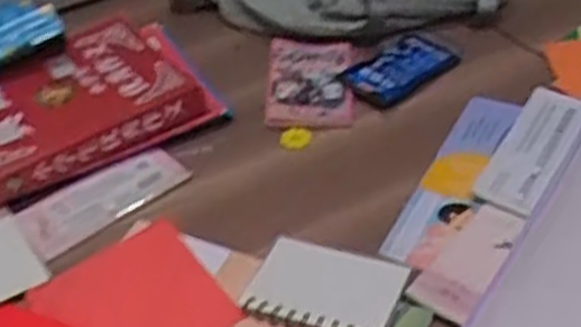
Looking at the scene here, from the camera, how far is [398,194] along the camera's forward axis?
0.907m

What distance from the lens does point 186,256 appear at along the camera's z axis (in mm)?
823

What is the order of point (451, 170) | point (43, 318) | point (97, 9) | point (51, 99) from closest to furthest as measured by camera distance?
point (43, 318) → point (451, 170) → point (51, 99) → point (97, 9)

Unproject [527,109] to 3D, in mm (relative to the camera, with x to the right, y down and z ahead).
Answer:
(246, -56, 922)

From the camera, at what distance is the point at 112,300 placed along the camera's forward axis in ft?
2.602

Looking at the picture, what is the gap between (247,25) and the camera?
111.6 centimetres

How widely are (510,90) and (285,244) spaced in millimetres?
382

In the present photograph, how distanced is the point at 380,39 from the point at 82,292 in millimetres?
474

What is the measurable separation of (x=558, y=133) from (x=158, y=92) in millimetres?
411

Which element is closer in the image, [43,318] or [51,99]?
[43,318]

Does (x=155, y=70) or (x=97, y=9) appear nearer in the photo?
(x=155, y=70)

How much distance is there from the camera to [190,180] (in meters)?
0.918

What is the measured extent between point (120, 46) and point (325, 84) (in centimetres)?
24.2

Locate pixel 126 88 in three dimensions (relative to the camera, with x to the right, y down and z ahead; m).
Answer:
(-0.177, -0.081, 0.961)

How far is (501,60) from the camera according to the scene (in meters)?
1.019

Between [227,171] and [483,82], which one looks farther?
[483,82]

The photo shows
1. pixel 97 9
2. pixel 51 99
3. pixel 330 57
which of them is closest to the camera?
pixel 51 99

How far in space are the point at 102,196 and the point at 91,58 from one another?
19.6cm

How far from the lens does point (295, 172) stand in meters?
0.950

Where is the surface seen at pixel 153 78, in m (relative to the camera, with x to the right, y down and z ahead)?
(-0.150, -0.093, 0.969)

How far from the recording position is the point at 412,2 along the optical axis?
41.90 inches

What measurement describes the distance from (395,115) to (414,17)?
0.500 feet

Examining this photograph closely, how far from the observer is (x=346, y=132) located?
97.0 centimetres
